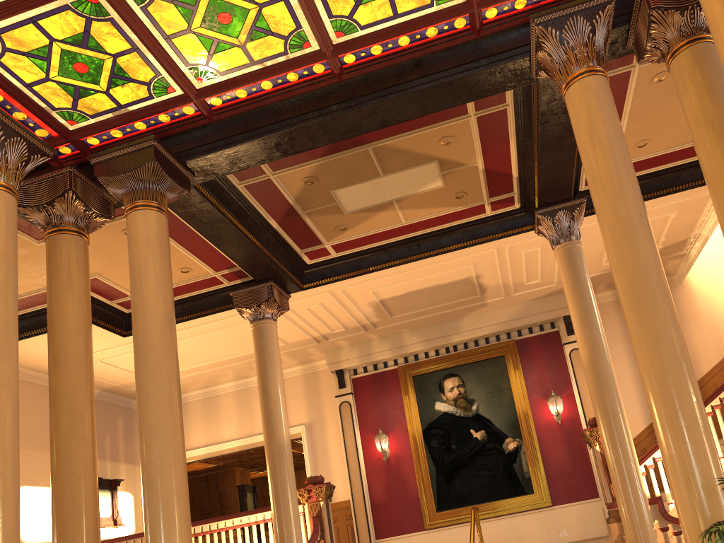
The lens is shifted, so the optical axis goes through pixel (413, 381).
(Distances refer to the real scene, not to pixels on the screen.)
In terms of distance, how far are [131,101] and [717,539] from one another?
5.72m

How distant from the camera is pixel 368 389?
13.2m

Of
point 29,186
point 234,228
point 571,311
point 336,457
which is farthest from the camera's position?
point 336,457

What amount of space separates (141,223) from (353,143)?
2336mm

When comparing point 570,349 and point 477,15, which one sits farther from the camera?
point 570,349

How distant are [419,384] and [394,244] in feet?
15.6

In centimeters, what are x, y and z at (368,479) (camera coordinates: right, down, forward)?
(-85, 204, 1280)

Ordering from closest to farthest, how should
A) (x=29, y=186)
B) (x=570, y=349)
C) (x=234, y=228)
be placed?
(x=29, y=186) < (x=234, y=228) < (x=570, y=349)

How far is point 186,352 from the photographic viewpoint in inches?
464

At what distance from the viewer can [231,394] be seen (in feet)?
46.4

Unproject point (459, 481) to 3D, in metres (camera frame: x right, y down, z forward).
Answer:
(1.03, 2.03, 12.38)

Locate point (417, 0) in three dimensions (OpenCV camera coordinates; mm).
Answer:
(14, -3013, 4866)

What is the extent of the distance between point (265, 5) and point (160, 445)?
3481 mm

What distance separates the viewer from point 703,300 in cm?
1240

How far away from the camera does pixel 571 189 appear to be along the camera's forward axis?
7.61m

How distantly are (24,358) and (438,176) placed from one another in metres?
8.00

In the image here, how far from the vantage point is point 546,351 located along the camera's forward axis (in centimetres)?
1260

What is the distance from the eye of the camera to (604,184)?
4618mm

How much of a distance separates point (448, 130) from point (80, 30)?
347 cm

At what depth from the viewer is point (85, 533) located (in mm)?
4960

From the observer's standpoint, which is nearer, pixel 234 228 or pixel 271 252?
pixel 234 228

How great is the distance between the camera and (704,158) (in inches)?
181

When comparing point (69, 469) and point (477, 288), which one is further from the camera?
point (477, 288)
